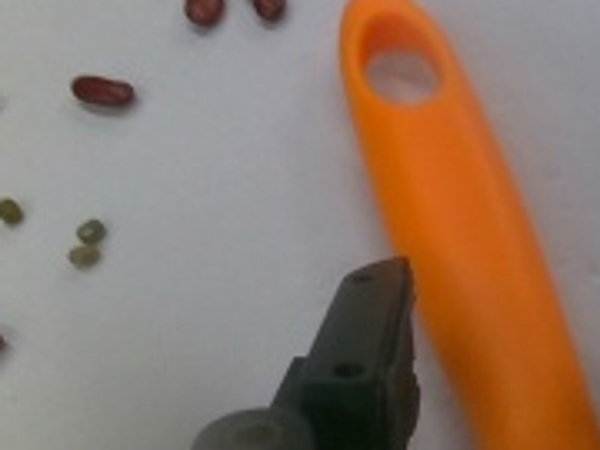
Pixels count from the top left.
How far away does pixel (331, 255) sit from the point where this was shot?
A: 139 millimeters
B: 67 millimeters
A: 139 millimeters
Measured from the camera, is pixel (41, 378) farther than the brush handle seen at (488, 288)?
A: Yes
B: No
A: Yes
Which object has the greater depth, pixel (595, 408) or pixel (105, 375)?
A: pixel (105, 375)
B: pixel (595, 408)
A: pixel (105, 375)
